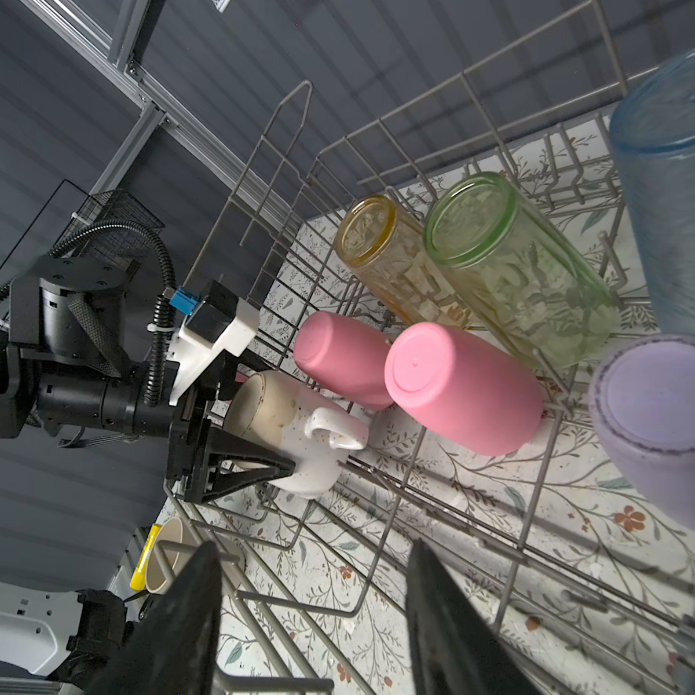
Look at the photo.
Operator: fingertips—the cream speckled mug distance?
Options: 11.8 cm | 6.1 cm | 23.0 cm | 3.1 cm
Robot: 23.0 cm
